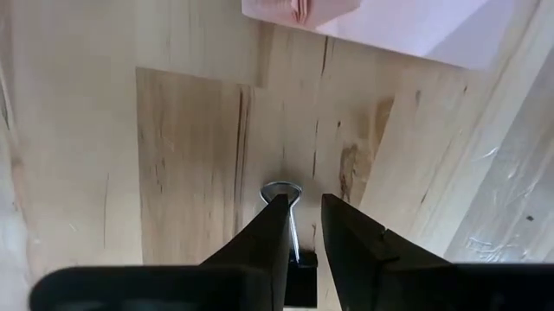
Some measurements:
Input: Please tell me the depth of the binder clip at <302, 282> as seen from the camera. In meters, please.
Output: 0.122 meters.
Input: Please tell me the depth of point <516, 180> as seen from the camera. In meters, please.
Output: 0.111 meters.
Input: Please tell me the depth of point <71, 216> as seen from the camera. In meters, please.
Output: 0.118 meters.
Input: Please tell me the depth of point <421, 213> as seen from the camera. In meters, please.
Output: 0.117 meters.
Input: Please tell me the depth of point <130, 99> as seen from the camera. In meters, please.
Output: 0.098 meters.
